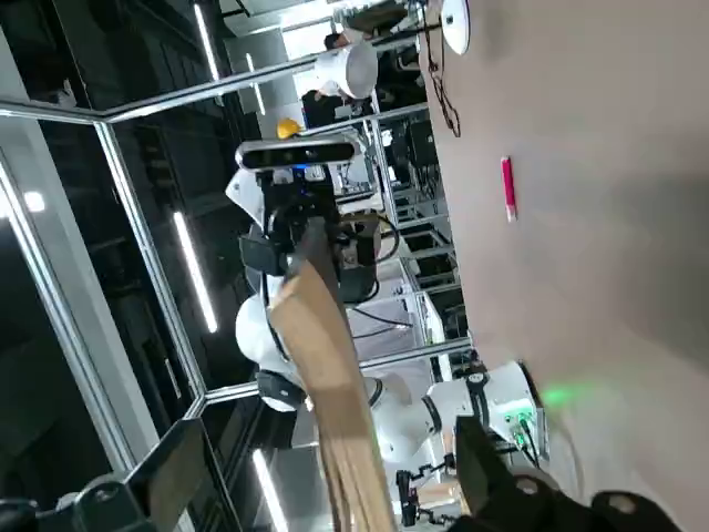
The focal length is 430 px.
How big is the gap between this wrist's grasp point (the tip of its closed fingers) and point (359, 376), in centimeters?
2.1

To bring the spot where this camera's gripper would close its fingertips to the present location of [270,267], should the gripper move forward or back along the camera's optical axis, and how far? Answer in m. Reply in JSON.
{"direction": "forward", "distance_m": 0.241}

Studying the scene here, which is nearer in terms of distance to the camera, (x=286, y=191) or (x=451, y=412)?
(x=286, y=191)

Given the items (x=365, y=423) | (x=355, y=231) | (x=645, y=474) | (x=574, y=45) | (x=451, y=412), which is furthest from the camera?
(x=451, y=412)

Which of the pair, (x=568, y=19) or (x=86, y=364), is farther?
(x=86, y=364)

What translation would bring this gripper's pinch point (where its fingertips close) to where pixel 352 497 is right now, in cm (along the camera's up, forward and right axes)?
(-3.5, 1.1, 0.7)

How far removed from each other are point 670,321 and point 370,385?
2.485ft

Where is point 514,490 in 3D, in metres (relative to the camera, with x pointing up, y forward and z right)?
(-0.049, 0.093, 0.035)

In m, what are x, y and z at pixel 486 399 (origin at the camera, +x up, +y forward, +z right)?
(-0.314, 1.021, 0.313)

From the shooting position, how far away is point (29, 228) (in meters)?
1.100

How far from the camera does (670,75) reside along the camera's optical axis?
0.391 metres

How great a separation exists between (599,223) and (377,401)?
0.703 m

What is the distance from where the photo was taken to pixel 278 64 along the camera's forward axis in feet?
4.872

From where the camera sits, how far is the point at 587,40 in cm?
50.6

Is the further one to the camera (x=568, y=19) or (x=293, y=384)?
(x=293, y=384)

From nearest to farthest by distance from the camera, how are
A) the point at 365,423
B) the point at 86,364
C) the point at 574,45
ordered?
1. the point at 365,423
2. the point at 574,45
3. the point at 86,364

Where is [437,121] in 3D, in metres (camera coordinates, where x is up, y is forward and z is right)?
(0.503, 1.470, 0.278)

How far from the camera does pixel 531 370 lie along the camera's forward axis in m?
1.007

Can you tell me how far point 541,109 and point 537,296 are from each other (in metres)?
0.369

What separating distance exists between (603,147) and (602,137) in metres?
0.012

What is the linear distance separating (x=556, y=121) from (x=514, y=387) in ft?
2.116

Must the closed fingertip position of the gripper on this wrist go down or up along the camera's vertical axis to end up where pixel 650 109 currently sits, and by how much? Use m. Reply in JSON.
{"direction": "up", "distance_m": 0.213}

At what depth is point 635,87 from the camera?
440 millimetres

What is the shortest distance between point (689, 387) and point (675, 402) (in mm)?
40

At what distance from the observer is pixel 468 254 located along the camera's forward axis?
144.0cm

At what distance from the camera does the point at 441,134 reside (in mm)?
1452

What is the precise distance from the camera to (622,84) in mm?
461
